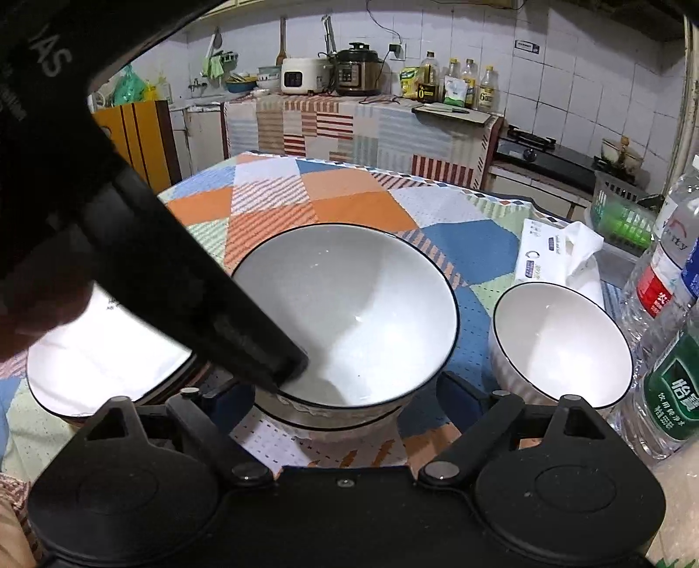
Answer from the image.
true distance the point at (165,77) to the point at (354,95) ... 169cm
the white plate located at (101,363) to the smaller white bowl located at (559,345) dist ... 39cm
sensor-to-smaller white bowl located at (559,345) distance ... 23cm
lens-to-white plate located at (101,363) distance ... 22cm
